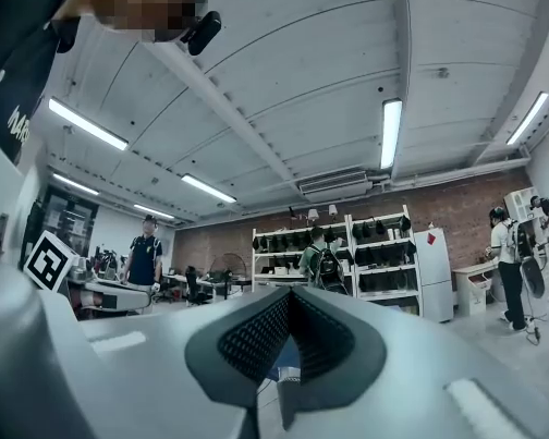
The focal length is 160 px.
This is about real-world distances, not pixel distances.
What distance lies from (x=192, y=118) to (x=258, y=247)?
267.5cm

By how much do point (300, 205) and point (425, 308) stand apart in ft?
10.705

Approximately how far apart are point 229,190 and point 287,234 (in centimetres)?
175.5

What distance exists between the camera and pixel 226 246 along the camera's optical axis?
16.017 ft

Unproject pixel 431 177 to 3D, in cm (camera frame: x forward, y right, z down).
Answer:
(227.0, 300.7, -76.9)

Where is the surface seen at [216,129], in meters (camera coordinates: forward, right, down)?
(2.032, -0.827, -1.228)

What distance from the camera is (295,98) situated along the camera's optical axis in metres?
1.575

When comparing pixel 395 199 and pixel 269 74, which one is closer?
pixel 269 74

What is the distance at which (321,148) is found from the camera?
2407mm

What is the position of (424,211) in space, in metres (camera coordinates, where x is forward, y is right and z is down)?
(2.576, 3.045, -0.100)

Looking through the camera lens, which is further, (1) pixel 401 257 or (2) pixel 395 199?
(2) pixel 395 199

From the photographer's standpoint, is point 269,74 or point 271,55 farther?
point 269,74

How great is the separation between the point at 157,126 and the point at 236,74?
56.53 inches

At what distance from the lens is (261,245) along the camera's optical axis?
11.620 ft

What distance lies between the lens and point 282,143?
7.663 feet

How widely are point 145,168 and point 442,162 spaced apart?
20.365ft

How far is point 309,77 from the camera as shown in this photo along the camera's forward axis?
4.308 feet

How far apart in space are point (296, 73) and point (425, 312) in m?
3.700

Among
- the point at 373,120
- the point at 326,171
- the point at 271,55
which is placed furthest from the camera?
the point at 326,171

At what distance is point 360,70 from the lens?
1.131 meters

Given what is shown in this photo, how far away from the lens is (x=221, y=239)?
5054 mm

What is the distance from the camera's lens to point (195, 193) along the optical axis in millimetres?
4003

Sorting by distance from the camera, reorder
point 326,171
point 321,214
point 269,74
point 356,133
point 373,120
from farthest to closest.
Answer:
point 321,214
point 326,171
point 356,133
point 373,120
point 269,74
